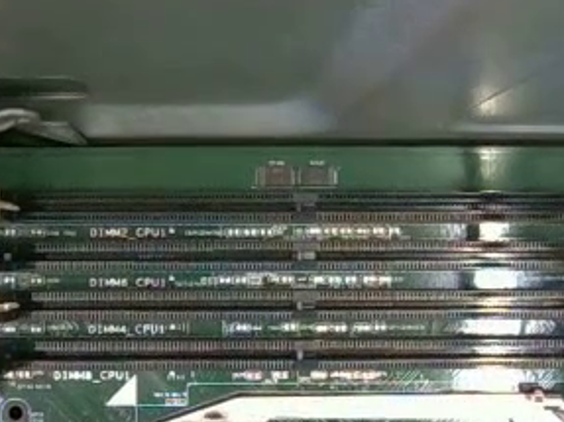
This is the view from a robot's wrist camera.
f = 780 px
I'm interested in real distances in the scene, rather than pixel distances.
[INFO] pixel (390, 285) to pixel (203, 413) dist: 1.9 inches
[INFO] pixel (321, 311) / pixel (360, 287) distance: 0.4 inches
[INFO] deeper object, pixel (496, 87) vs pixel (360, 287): pixel (360, 287)
